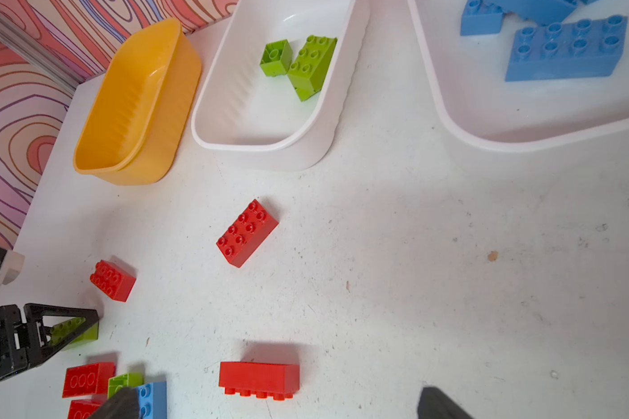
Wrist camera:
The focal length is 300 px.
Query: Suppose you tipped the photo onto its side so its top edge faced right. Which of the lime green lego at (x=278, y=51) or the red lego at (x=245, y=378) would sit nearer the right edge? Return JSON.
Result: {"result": "the lime green lego"}
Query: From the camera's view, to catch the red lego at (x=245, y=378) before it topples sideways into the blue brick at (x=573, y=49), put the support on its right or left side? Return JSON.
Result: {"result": "right"}
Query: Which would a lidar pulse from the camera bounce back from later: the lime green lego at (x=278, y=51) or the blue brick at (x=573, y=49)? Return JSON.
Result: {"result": "the lime green lego"}
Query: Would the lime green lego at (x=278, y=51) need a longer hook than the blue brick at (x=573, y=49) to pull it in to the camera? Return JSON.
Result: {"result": "yes"}
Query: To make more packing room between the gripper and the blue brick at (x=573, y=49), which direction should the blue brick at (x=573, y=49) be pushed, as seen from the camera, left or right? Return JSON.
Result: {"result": "right"}
